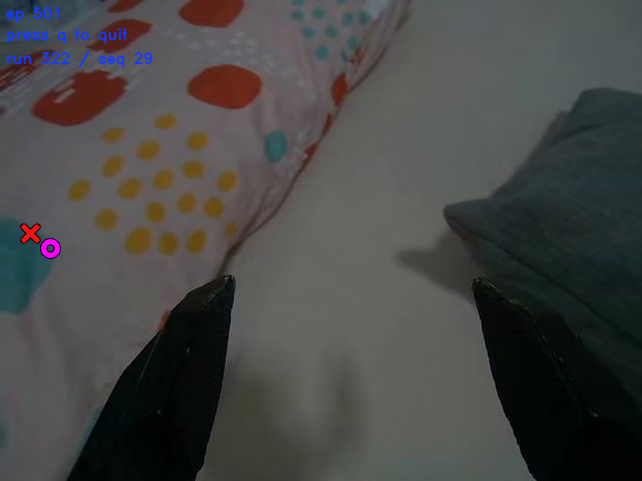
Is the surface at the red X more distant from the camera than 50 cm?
no
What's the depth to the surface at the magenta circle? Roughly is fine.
approximately 25 cm
